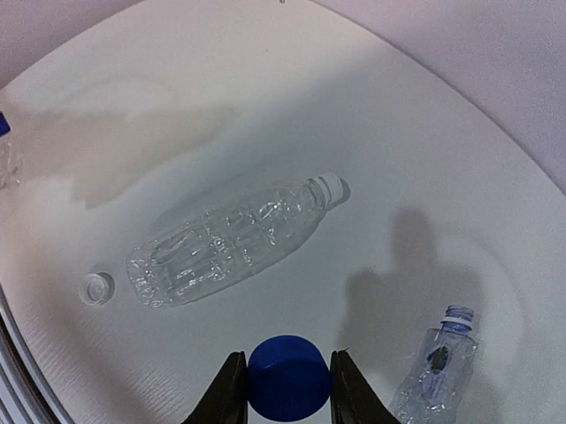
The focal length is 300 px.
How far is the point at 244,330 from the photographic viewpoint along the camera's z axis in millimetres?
258

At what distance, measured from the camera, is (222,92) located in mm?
379

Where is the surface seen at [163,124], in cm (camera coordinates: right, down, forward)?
(-15.3, -10.8, 34.9)

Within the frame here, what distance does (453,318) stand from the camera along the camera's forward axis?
0.788ft

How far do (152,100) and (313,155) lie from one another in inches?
9.12

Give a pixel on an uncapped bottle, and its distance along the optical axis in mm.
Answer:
(437, 363), 246 mm

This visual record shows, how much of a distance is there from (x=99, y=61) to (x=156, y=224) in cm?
34.2

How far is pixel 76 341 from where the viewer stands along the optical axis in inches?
9.17

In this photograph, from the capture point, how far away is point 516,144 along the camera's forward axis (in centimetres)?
40.0

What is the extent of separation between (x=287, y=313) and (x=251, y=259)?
6.1 centimetres

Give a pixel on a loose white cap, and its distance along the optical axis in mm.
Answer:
[95,286], 257 mm

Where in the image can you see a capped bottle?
(230,243)

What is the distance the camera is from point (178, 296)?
265mm

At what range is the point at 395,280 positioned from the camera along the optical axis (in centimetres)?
28.9

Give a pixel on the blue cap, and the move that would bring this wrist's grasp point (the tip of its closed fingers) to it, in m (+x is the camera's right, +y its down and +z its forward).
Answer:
(286,374), offset (-0.001, -0.002, -0.009)

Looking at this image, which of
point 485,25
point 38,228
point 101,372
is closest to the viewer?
point 101,372

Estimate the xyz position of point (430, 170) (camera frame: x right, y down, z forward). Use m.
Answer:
(0.186, -0.052, 0.353)

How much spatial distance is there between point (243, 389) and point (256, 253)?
19.2 cm

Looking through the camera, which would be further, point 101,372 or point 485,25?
point 485,25

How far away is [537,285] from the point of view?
295mm

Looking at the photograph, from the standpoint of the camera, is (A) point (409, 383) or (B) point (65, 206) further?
(B) point (65, 206)
